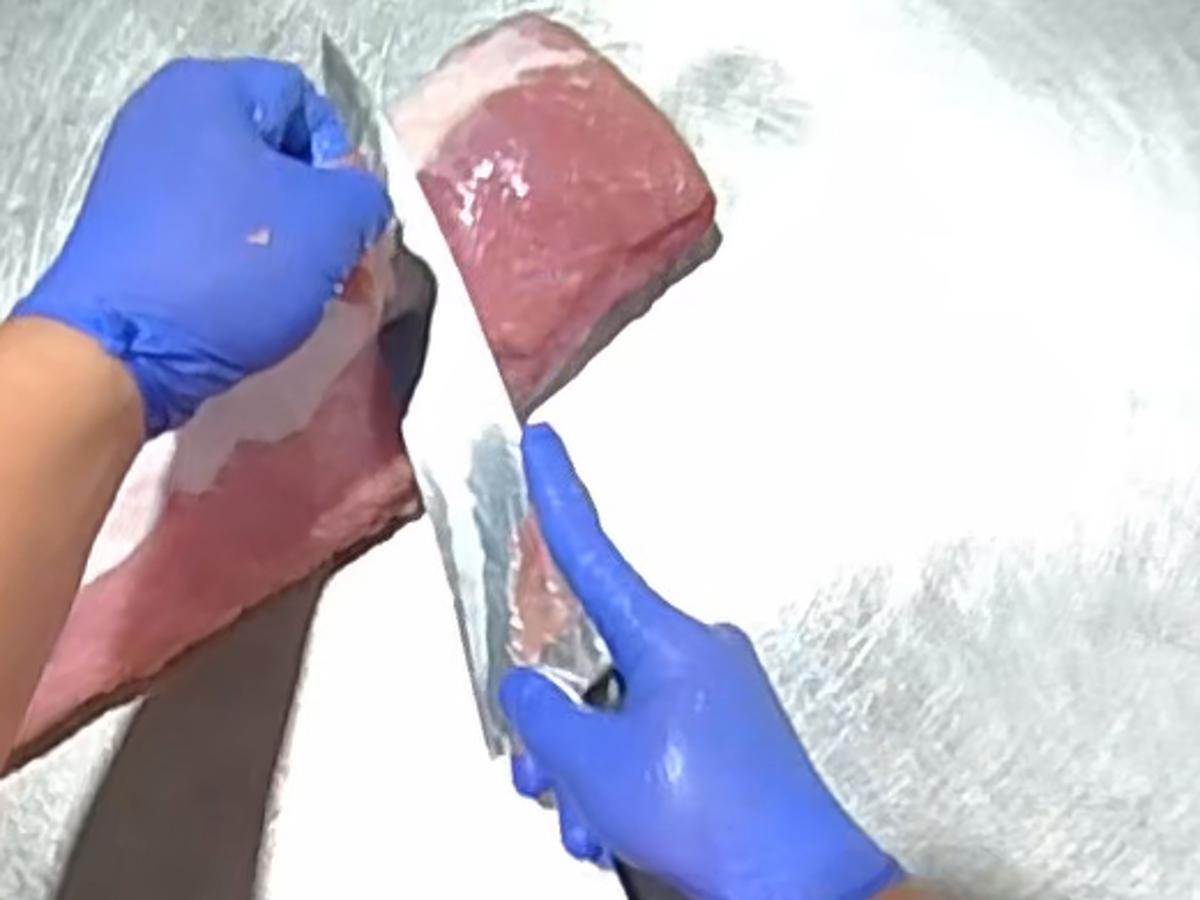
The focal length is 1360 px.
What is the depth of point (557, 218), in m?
0.447
